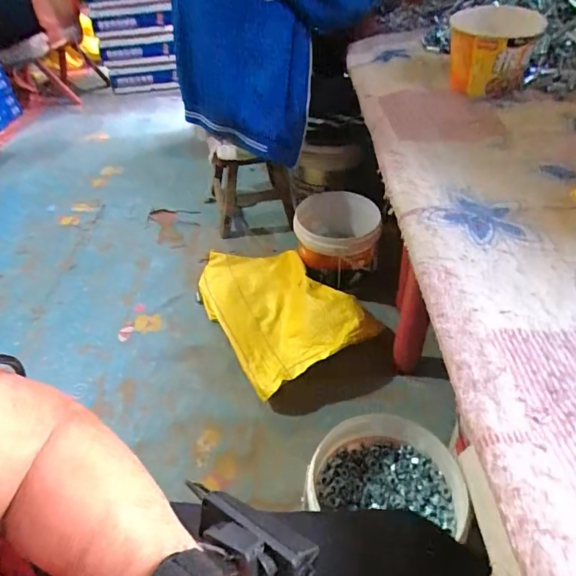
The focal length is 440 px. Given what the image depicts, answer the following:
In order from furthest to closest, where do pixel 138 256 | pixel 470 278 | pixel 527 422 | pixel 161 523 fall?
pixel 138 256
pixel 470 278
pixel 527 422
pixel 161 523

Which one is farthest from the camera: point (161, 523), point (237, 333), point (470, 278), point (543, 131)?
point (237, 333)

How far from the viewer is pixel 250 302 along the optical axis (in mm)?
1093

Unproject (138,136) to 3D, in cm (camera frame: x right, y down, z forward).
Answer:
(-55.6, -56.4, 163.7)

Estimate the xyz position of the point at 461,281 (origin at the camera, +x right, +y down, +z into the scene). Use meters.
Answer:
(0.167, -0.007, 0.423)

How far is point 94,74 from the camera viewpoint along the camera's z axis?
210.7cm

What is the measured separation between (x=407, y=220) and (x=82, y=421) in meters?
0.39

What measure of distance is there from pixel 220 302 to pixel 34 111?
1.40 meters

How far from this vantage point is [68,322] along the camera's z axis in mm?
1099

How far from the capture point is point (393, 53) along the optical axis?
83.8 cm

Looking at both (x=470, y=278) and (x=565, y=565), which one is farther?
(x=470, y=278)

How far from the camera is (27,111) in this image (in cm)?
179.6

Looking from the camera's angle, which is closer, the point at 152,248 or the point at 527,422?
the point at 527,422

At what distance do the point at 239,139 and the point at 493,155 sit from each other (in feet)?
1.95

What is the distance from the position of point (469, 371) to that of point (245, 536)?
213 mm

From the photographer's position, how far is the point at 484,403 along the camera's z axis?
326 mm

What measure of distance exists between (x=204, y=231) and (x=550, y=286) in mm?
1068

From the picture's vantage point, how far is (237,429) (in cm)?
86.6

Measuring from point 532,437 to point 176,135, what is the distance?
1452 millimetres

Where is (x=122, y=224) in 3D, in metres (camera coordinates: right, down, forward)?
(-0.505, -0.193, 1.337)

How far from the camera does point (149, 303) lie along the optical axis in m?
1.13

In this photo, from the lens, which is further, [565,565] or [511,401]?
[511,401]

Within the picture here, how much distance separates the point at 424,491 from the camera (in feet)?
2.08
